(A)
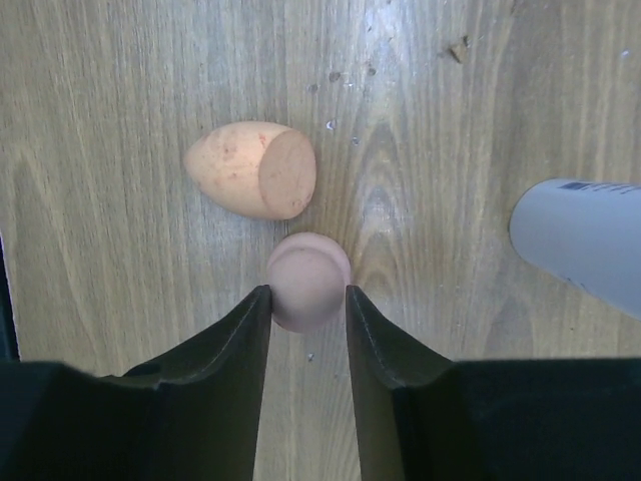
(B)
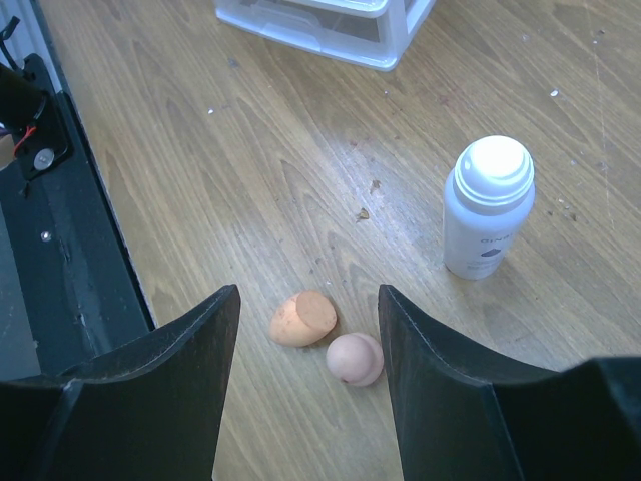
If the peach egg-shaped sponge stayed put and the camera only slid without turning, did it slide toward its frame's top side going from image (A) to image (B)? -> Yes.
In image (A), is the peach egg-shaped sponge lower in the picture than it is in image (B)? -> No.
